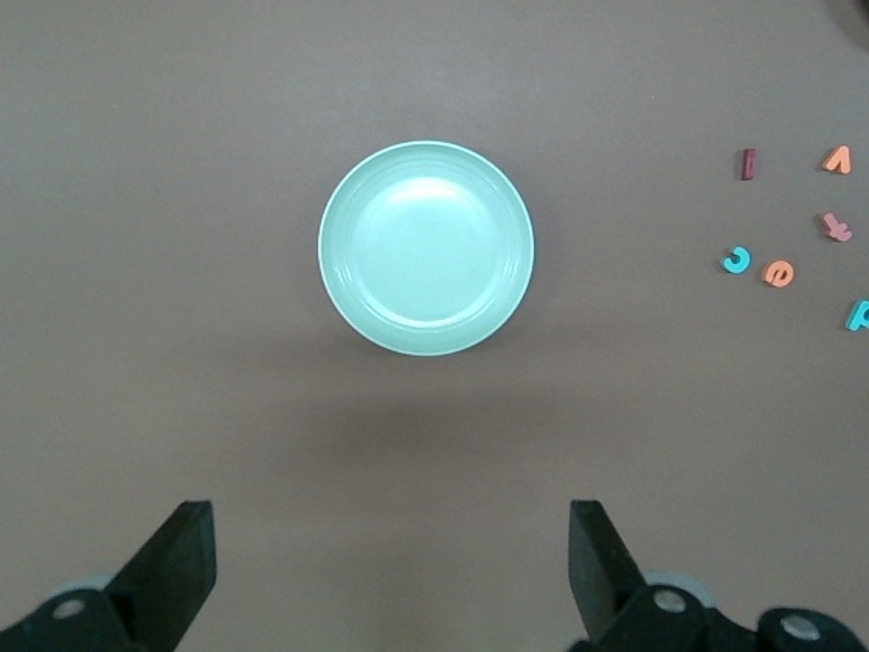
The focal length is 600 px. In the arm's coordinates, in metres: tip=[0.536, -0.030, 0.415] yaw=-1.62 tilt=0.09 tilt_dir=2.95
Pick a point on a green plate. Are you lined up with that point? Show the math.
Green plate: at (424, 228)
Going straight down, the gripper lands at: (426, 276)
Error right in the image: about -0.001 m
Error up in the image: about 0.044 m
Image right, in the arm's axes = (cos(yaw), sin(yaw)) = (cos(-1.62), sin(-1.62)) = (-0.049, -0.999)
Image up, in the arm's axes = (-sin(yaw), cos(yaw)) = (0.999, -0.049)
Move = error right * image right + error up * image up = -0.001 * (-0.049, -0.999) + 0.044 * (0.999, -0.049) = (0.044, -0.001) m
Goal = tip + move = (0.536, -0.030) + (0.044, -0.001) = (0.580, -0.031) m
Distance to move = sqrt(0.044^2 + (-0.001)^2) = 0.044 m
Lined up (within 0.02 m)? 0.044 >= 0.02, so no
